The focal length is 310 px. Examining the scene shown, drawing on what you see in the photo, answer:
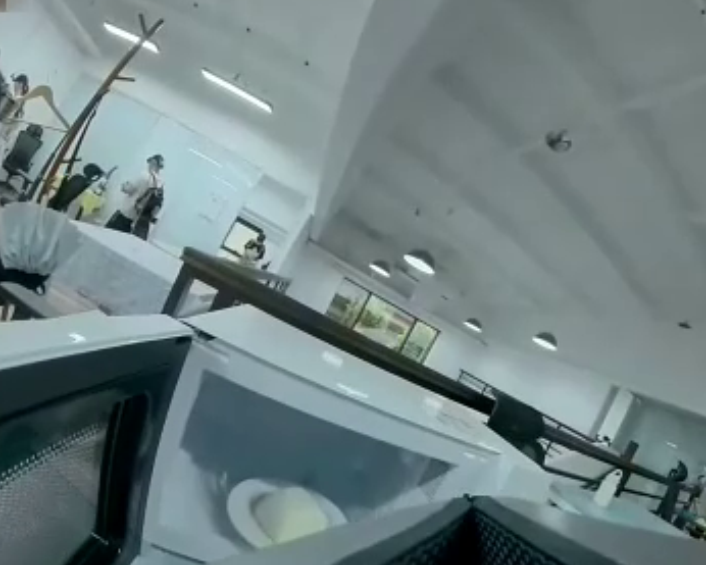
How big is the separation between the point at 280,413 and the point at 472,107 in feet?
11.43

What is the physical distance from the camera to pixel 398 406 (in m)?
0.32

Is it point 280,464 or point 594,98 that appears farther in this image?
point 594,98

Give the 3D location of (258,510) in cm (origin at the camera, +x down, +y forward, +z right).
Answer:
(24.3, 29.8, -12.4)

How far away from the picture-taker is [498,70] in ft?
7.93

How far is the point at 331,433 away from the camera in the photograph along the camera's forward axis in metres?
0.54

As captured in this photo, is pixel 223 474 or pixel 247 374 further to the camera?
pixel 223 474

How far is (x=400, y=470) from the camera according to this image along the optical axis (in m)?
0.40

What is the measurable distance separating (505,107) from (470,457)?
339.3 cm

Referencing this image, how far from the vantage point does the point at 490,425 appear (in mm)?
962

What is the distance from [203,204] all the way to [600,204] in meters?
5.33

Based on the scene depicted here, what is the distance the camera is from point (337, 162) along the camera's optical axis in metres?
2.92

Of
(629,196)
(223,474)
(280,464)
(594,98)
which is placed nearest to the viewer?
(223,474)

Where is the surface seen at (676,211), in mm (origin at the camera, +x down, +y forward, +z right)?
(-998, 2120, 3212)

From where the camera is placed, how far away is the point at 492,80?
2.56 metres

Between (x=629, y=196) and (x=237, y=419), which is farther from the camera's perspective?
(x=629, y=196)

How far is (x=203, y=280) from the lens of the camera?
3.254 ft

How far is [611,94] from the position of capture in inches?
72.05

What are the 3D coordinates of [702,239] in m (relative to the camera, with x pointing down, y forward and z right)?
(-0.763, 2.045, 3.694)

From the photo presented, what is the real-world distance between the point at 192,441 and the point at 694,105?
10.447ft

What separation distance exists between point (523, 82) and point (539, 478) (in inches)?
125.64

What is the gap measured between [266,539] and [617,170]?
370.3cm

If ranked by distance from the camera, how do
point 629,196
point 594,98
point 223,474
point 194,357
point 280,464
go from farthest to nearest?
point 629,196
point 594,98
point 280,464
point 223,474
point 194,357
